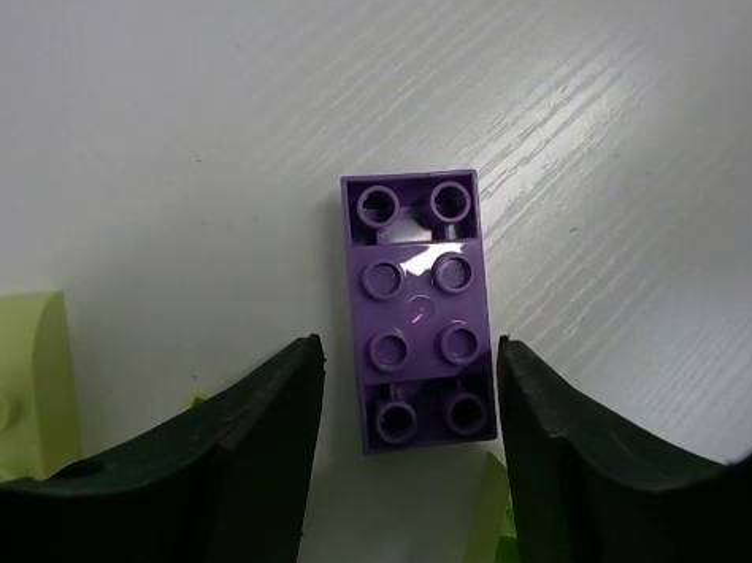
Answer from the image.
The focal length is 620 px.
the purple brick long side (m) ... 0.059
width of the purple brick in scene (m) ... 0.029
